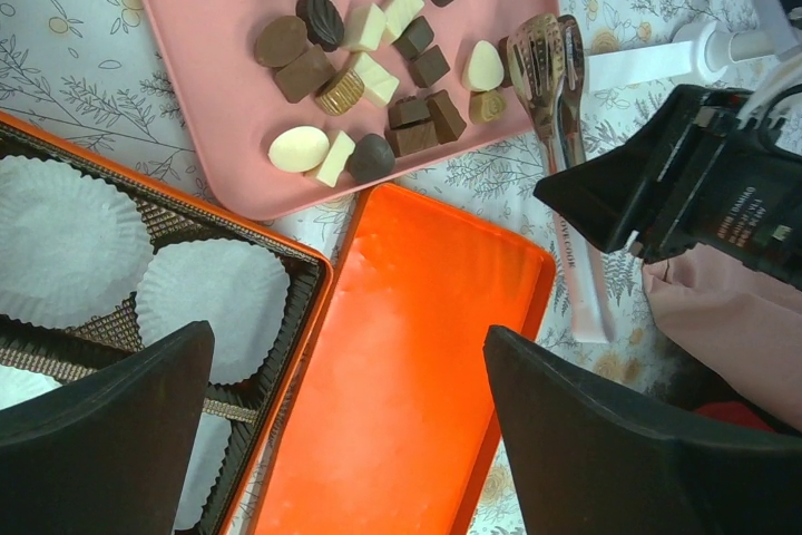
Trimming one side off the image so that the part of the pink tray @ (218, 67) is cut out, which side goes, the right or left? -> left
Which way would a fan aimed from the white paper liners @ (45, 239) at the chocolate @ (379, 81) push the air, right or left as seen by the camera? -> right
In pixel coordinates, is x of the orange lid @ (407, 369) minus x of the white paper liners @ (45, 239) negative or positive? -> positive
Judging sizes from this photo as if everything were the same distance away, would you underestimate or overestimate the size of the orange lid @ (407, 369) relative to the white paper liners @ (45, 239)? -> underestimate
